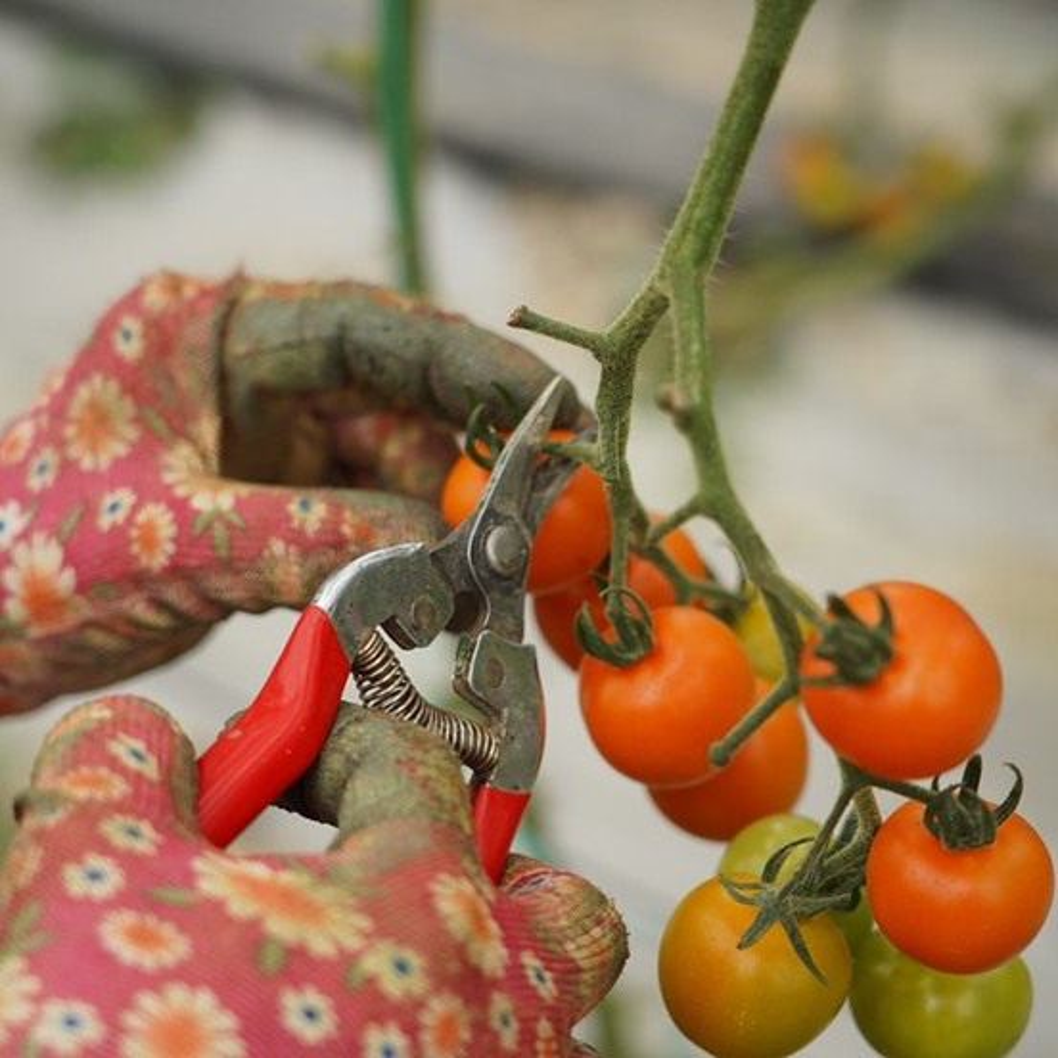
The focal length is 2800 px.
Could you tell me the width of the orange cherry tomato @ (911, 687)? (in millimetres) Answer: 31 millimetres
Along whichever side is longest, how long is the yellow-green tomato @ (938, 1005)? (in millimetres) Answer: 32 millimetres
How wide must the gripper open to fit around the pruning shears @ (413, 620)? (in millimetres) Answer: 51 millimetres
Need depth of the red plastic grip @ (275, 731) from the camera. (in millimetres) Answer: 475 millimetres
